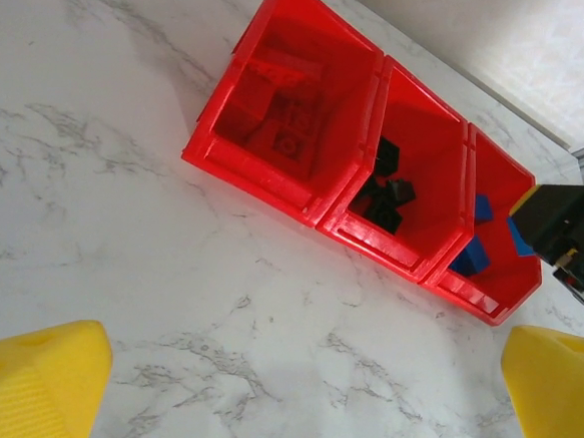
Measured from the camera, is pixel column 116, row 239 farther than pixel column 87, row 328?
yes
Please tell me the depth of pixel column 560, row 98 as seen from the camera. In mm, please. Tell me briefly.
Maybe 661 mm.
Calculate the distance from pixel column 553, row 208 to pixel column 116, row 239. In mm, please. Tell me briefly.
About 321 mm apart.
Which is further into the scene, pixel column 92, row 92 or pixel column 425, row 156? Answer in a sentence.
Pixel column 425, row 156 is further away.
